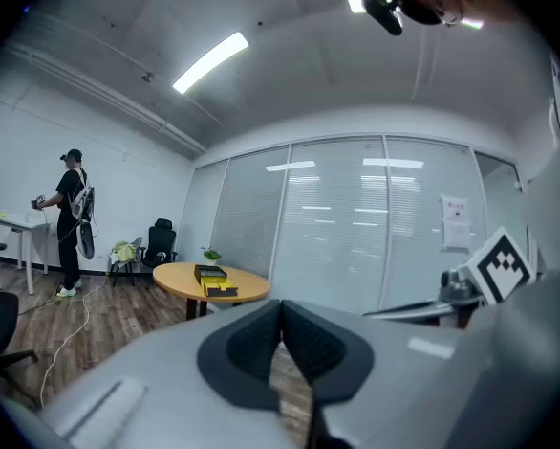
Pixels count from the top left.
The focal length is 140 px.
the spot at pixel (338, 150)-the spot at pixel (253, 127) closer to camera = the spot at pixel (338, 150)
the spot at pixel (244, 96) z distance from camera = 2.17 meters
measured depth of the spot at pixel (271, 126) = 1.98 meters
